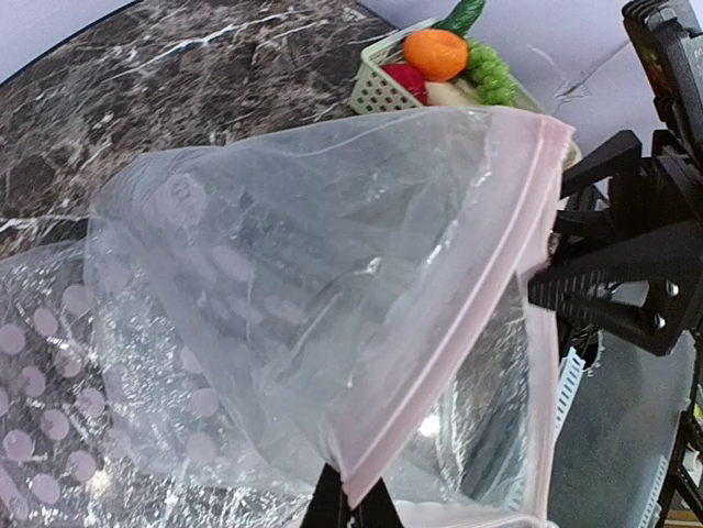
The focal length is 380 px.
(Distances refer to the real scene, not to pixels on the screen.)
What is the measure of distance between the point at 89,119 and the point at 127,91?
0.056 m

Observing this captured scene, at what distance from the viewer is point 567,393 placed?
16.55 inches

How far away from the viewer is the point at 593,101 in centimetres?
48.6

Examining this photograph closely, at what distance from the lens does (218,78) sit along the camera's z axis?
401mm

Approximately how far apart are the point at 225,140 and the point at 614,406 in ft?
2.133

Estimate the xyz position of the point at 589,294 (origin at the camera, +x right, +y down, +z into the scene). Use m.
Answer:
(0.113, 0.013, 0.147)

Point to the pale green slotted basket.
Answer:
(374, 88)

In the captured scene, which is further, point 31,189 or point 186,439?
point 31,189

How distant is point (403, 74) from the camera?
15.36 inches

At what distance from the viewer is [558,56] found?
47.2 centimetres

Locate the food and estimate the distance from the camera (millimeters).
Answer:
(435, 53), 387 millimeters

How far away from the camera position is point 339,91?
45.1 centimetres

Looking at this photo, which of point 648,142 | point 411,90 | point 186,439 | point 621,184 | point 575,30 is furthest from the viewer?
point 648,142

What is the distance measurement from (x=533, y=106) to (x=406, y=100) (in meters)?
0.228

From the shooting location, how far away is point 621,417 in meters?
0.445

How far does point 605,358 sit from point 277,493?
0.497 metres

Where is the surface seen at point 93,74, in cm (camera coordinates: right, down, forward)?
(-30.2, -23.3, 34.9)

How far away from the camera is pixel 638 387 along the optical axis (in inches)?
18.81

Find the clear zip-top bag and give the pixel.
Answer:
[308,275]
